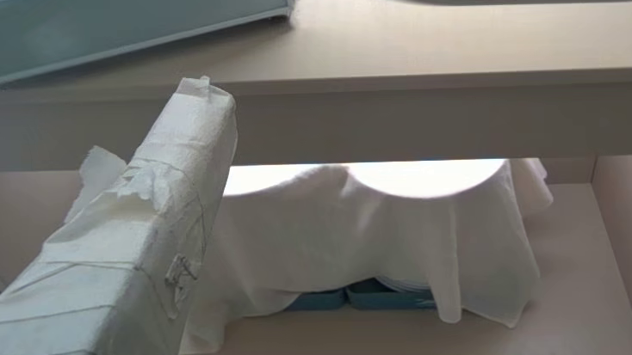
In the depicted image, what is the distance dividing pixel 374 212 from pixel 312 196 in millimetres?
85

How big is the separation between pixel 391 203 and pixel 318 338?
0.267 metres

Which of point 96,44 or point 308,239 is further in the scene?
point 308,239

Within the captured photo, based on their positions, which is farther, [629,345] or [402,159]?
[629,345]

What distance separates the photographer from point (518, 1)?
1.641ft

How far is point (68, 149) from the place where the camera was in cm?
55.0

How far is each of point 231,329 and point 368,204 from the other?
1.040 ft

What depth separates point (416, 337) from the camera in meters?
0.816

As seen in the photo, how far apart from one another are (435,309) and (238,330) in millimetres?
292

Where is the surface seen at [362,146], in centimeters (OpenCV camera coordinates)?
(4.3, -2.8, 50.5)

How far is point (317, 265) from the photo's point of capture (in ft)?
2.592

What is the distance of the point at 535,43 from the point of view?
44.6 centimetres

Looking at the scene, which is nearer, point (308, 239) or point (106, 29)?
point (106, 29)

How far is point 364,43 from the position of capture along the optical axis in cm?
48.2

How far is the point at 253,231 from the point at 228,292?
127 millimetres

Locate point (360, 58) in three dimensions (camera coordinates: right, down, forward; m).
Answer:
(0.037, -0.101, 0.468)

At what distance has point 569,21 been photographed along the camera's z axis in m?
0.463

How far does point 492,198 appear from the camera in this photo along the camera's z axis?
2.263 feet

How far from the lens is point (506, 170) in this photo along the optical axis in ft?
2.263

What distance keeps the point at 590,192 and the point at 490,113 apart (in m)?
0.573

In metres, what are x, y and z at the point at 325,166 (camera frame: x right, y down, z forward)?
(0.013, -0.015, 0.726)
